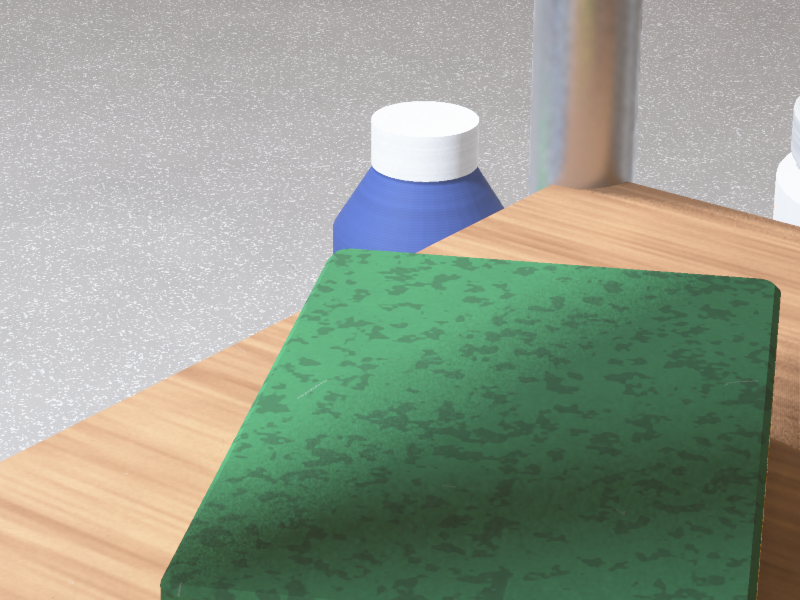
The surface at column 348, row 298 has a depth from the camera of 36.8 centimeters.
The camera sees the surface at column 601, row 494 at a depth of 31.2 centimeters.
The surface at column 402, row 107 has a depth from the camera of 69.6 centimeters.
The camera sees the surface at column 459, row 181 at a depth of 68.3 centimeters.
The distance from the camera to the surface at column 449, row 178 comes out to 68.0 centimeters.
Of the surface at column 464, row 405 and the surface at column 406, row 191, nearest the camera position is the surface at column 464, row 405.
